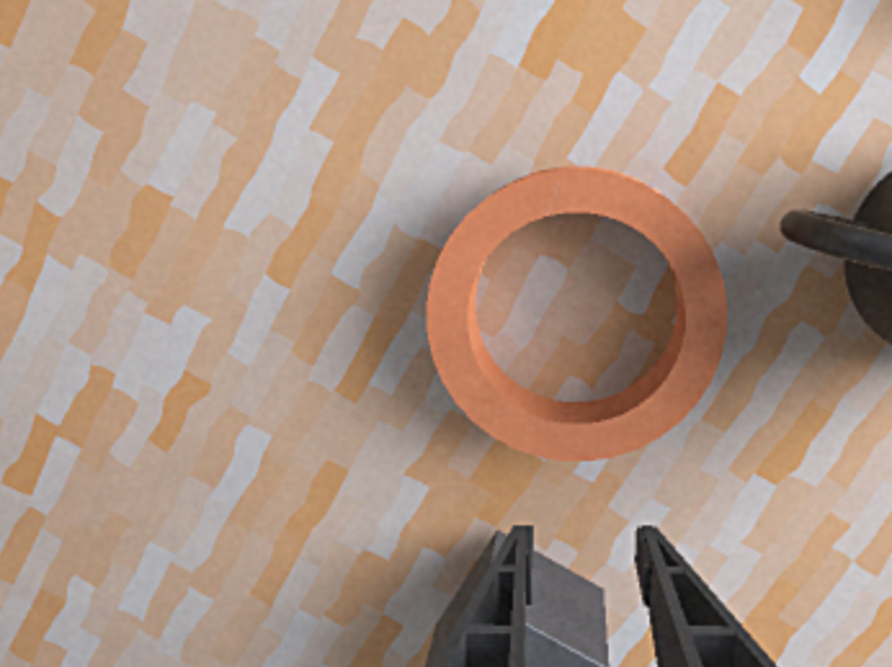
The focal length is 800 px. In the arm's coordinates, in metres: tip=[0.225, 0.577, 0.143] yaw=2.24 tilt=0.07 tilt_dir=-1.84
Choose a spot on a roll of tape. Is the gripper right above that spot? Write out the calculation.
Roll of tape: at (594, 418)
Where the gripper would land: (578, 341)
Offset right in the image: about 0.006 m
Offset up in the image: about -0.024 m
Image right, in the arm's axes = (cos(yaw), sin(yaw)) = (cos(2.24), sin(2.24)) = (-0.620, 0.784)
Image up, in the arm's axes = (-sin(yaw), cos(yaw)) = (-0.784, -0.620)
Move = offset right * image right + offset up * image up = 0.006 * (-0.620, 0.784) + (-0.024) * (-0.784, -0.620) = (0.015, 0.020) m
New position = tip + move = (0.225, 0.577) + (0.015, 0.020) = (0.240, 0.597) m
Distance to move = sqrt(0.015^2 + 0.020^2) = 0.025 m
Lined up (within 0.02 m)? 0.025 >= 0.02, so no
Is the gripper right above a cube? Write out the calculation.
Cube: at (552, 647)
Where the gripper would land: (578, 341)
Offset right in the image: about -0.007 m
Offset up in the image: about -0.096 m
Image right, in the arm's axes = (cos(yaw), sin(yaw)) = (cos(2.24), sin(2.24)) = (-0.620, 0.784)
Image up, in the arm's axes = (-sin(yaw), cos(yaw)) = (-0.784, -0.620)
Move = offset right * image right + offset up * image up = -0.007 * (-0.620, 0.784) + (-0.096) * (-0.784, -0.620) = (0.080, 0.054) m
New position = tip + move = (0.225, 0.577) + (0.080, 0.054) = (0.305, 0.631) m
Distance to move = sqrt(0.080^2 + 0.054^2) = 0.097 m
Lined up (within 0.02 m)? 0.097 >= 0.02, so no
